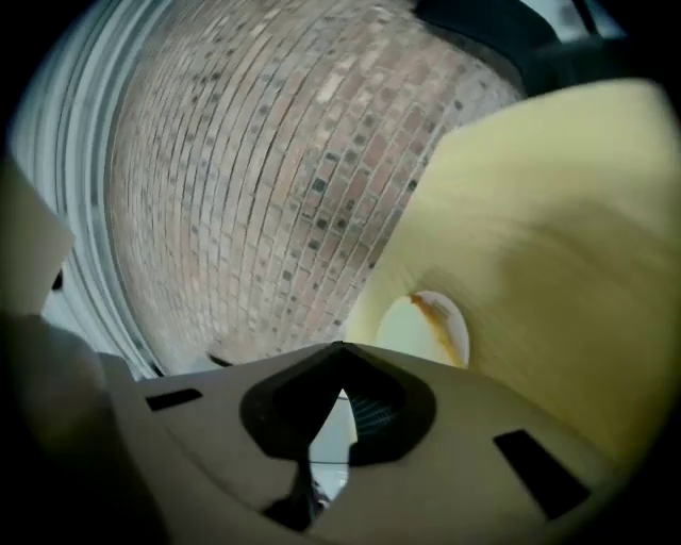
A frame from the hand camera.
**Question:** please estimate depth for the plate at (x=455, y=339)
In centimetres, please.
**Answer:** About 13.9 cm

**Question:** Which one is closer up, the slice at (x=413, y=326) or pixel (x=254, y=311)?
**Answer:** The slice at (x=413, y=326)

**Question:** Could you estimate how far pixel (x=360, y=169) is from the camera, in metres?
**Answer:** About 0.506 m

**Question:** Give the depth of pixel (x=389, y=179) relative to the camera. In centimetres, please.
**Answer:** About 52.0 cm

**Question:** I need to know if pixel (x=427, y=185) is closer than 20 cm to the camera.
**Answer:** No

